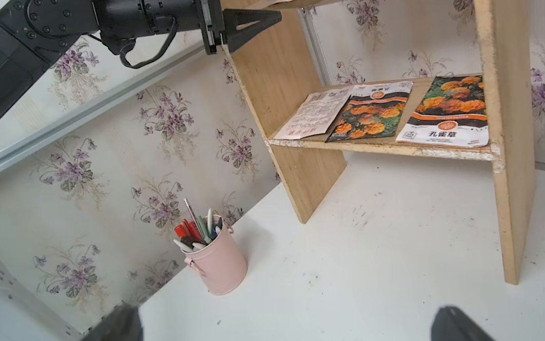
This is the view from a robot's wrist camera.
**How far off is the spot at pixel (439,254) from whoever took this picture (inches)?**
22

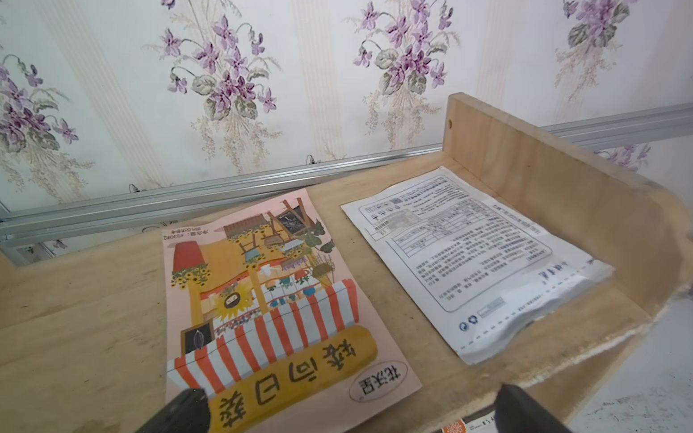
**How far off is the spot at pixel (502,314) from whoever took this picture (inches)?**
6

